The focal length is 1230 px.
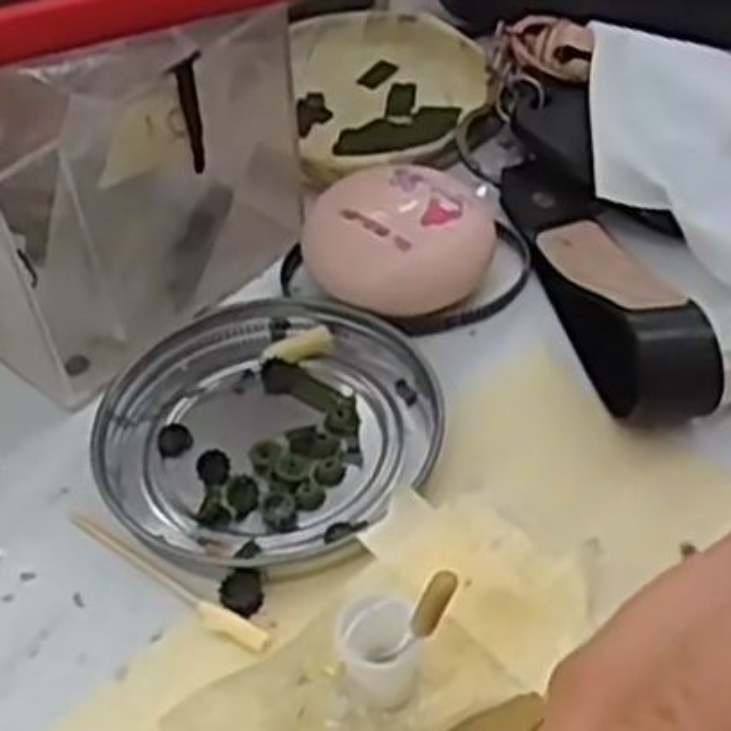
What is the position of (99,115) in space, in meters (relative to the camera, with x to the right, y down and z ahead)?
(-0.058, -0.054, 0.271)

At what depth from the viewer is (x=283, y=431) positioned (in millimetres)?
293

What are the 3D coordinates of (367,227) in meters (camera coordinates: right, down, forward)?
(0.001, -0.034, 0.308)

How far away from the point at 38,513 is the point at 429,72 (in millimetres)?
193

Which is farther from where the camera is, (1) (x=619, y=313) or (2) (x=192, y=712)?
(1) (x=619, y=313)

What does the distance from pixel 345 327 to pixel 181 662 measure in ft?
0.323

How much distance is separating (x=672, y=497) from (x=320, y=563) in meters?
0.081

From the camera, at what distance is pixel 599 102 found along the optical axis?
34.3 centimetres

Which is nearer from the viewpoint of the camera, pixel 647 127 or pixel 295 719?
pixel 295 719

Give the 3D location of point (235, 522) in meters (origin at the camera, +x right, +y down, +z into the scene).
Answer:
(-0.029, 0.035, 0.276)

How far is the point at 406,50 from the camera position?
39.8 centimetres

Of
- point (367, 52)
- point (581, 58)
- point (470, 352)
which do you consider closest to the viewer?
point (470, 352)

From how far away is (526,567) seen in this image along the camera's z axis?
0.223 meters

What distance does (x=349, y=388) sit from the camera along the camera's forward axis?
11.97 inches

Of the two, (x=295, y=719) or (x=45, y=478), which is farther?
(x=45, y=478)

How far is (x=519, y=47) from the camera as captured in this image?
0.356m

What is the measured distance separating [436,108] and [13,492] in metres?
0.177

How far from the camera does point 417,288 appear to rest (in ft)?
1.002

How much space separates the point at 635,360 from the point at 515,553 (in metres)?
0.068

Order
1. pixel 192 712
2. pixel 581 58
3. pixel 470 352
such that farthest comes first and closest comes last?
1. pixel 581 58
2. pixel 470 352
3. pixel 192 712

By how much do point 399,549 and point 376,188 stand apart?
119 mm

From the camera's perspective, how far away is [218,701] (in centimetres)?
20.5

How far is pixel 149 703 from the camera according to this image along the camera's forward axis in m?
0.247
